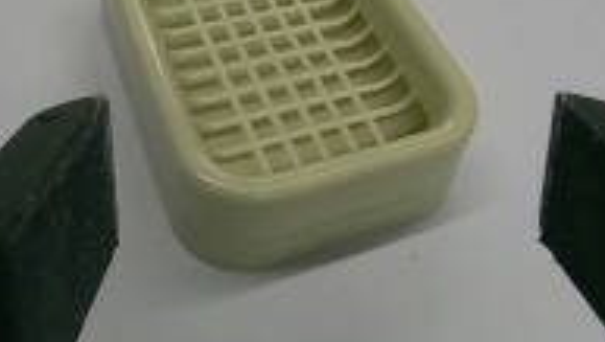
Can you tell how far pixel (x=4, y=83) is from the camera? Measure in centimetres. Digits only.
20.9
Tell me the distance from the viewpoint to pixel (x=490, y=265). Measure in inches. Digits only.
7.7
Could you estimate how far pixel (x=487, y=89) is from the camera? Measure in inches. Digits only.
9.2
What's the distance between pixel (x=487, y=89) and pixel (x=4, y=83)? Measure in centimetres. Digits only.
15.9
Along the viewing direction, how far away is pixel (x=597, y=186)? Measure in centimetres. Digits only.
9.2
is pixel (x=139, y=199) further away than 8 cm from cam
Yes.
